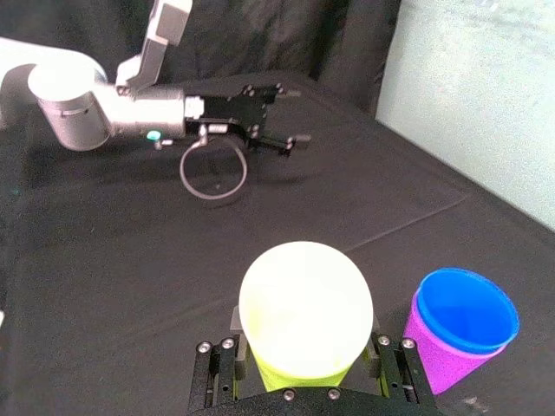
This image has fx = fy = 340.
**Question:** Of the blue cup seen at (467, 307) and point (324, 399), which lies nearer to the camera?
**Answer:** point (324, 399)

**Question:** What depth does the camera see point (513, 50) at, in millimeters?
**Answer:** 659 millimeters

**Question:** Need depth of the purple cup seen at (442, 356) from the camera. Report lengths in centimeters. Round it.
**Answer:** 23 centimeters

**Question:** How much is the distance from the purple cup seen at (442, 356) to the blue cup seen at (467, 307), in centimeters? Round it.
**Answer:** 6 centimeters

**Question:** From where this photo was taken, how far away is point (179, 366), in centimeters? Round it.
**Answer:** 29 centimeters

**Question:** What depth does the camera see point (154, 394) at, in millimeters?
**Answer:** 267 millimeters

